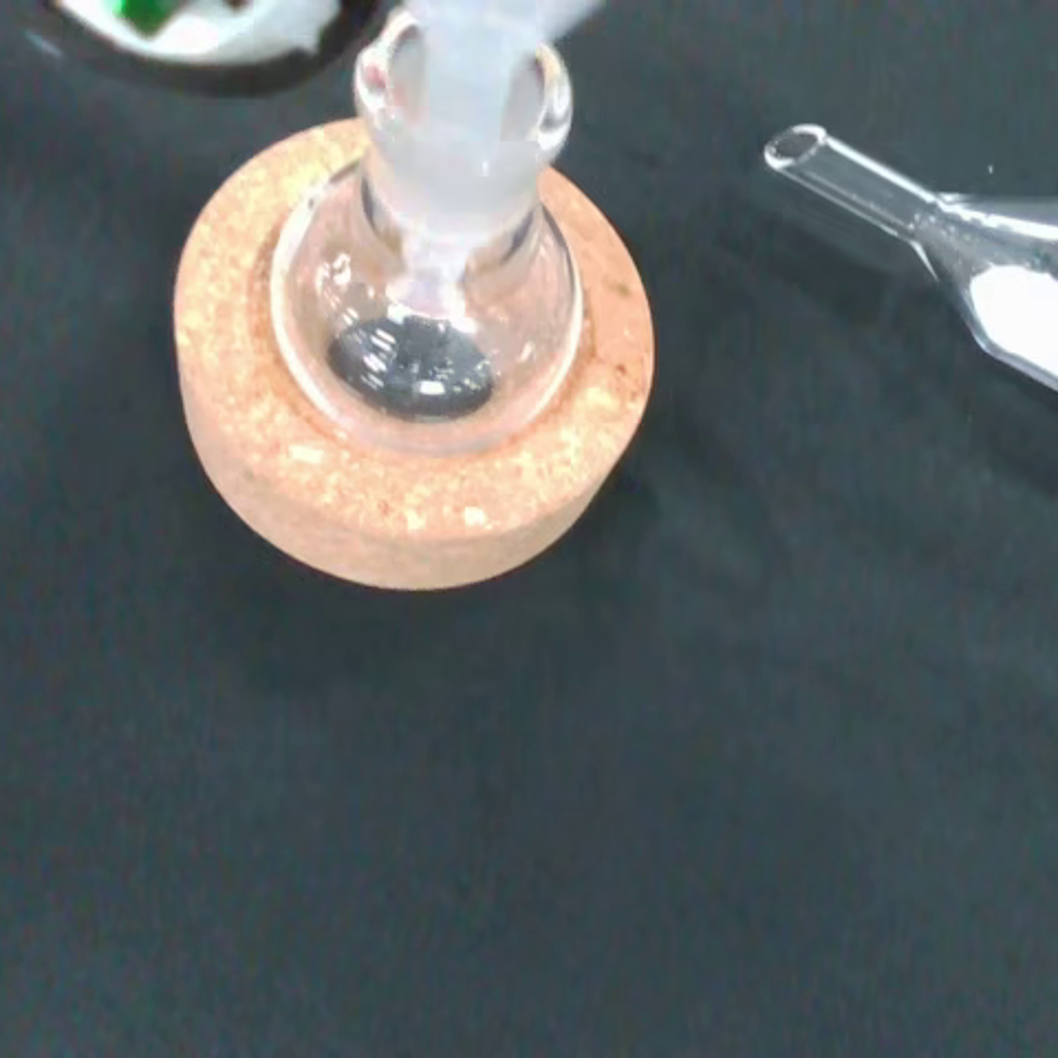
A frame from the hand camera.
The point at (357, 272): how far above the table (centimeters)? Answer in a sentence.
It's 4.6 centimetres up.
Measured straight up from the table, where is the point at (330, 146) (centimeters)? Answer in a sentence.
It's 3.1 centimetres up.
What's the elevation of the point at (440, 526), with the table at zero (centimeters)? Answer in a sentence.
Its height is 2.9 centimetres.
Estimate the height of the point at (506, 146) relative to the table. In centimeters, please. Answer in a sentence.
Its height is 8.5 centimetres.
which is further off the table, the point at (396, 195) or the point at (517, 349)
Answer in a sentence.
The point at (396, 195) is higher.
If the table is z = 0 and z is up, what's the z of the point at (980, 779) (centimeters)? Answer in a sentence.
Its height is 0.0 centimetres.
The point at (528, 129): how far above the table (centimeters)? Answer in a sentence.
Its height is 8.6 centimetres.
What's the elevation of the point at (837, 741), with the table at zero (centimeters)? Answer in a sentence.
Its height is 0.0 centimetres.
